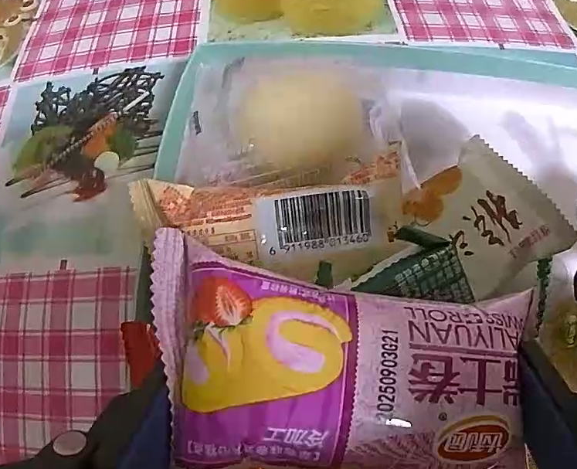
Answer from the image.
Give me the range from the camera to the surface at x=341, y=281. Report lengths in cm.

14.3 cm.

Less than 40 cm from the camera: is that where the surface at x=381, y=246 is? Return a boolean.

True

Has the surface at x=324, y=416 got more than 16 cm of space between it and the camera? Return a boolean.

False

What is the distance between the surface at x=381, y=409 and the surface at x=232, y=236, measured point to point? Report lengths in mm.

84 mm.

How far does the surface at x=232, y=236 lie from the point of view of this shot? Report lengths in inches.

6.2 in.

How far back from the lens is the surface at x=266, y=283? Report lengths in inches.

4.1 in.

